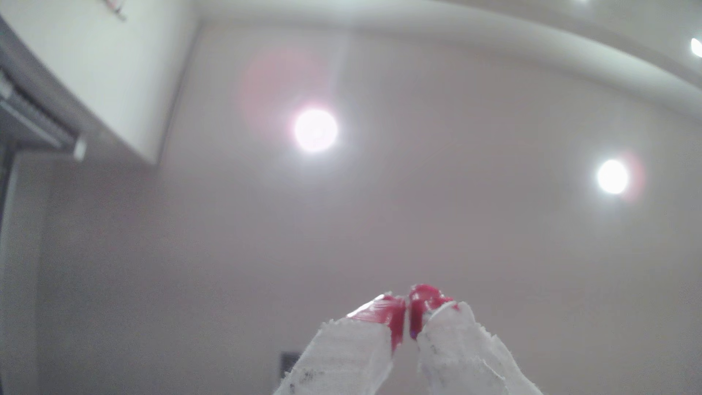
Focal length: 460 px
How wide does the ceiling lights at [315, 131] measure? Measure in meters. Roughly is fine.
0.12 meters

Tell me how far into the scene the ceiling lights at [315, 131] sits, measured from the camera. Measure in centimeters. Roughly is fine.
118 centimeters

